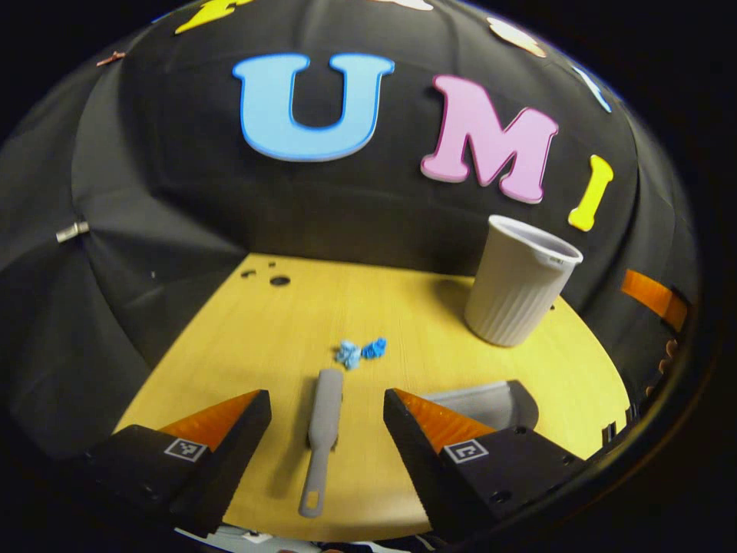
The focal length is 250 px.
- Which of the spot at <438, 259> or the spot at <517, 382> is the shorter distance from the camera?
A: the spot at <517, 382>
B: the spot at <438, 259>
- A: the spot at <517, 382>
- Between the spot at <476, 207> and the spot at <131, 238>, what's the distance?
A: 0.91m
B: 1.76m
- A: 0.91m
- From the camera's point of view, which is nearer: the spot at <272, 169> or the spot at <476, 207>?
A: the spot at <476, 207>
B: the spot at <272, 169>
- B: the spot at <272, 169>
